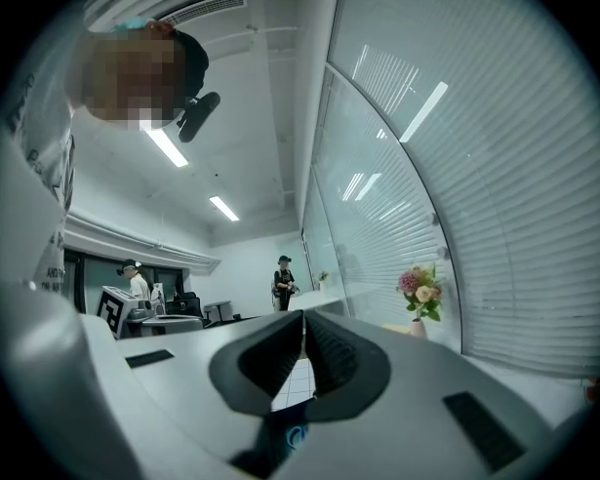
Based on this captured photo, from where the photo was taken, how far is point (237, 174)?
3012mm

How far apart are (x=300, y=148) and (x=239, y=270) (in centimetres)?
393.1

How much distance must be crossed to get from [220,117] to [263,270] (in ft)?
13.024

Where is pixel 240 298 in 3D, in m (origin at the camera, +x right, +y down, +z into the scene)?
(-1.862, 1.810, 4.277)

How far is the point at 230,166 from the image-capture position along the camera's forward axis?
2739 mm

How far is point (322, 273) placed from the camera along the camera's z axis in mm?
1881

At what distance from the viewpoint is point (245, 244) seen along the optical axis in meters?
4.728

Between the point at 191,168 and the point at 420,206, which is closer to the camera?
the point at 420,206

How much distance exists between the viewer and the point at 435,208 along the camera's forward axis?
344 millimetres

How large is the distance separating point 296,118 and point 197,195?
2970 millimetres

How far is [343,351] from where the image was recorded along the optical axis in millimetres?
68

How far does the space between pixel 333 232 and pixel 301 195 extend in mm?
1678

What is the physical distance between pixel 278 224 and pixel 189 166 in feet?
10.140

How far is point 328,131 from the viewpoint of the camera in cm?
102.5

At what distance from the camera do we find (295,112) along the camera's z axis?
1.917 m

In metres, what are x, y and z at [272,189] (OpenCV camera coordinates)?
(-0.758, -1.383, 3.907)

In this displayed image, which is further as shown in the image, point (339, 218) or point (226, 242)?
point (226, 242)

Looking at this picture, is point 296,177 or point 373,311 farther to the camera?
point 296,177

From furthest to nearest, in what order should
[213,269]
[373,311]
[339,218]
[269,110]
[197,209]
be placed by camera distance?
[213,269]
[197,209]
[269,110]
[339,218]
[373,311]

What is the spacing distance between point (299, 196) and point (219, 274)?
3568mm

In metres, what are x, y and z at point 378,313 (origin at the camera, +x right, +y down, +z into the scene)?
(0.480, 0.460, 0.791)

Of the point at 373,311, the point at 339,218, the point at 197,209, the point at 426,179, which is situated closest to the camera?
the point at 426,179

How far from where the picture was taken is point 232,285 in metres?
4.372
